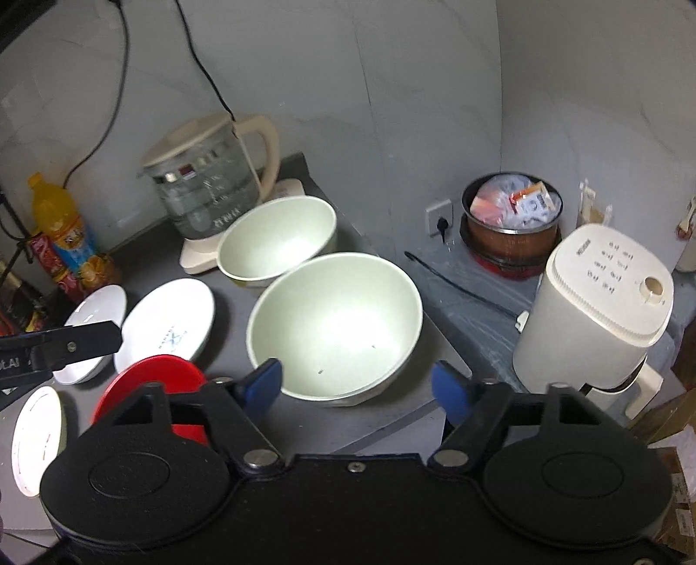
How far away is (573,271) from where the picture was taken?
345mm

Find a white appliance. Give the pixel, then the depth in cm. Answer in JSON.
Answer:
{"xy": [596, 304], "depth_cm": 30.6}

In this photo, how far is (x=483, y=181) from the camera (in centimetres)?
70.4

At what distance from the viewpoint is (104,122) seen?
0.388m

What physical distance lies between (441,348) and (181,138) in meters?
0.429

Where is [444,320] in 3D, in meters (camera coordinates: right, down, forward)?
(0.179, 0.062, 0.635)

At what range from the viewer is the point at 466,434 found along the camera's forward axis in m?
0.064

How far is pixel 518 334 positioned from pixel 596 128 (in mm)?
483

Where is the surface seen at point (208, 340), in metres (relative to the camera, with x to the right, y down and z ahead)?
(-0.189, 0.065, 0.381)

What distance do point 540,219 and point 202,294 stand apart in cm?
62.0

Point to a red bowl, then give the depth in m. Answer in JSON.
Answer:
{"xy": [169, 368], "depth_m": 0.275}

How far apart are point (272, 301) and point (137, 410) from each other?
0.778 feet

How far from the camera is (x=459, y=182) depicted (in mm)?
832

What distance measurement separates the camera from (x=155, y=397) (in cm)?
7.4

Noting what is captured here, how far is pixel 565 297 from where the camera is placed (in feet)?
1.090

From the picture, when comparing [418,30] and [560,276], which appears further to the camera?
[418,30]

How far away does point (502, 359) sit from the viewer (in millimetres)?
550

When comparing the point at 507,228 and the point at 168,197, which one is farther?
the point at 507,228

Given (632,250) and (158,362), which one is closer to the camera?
(158,362)
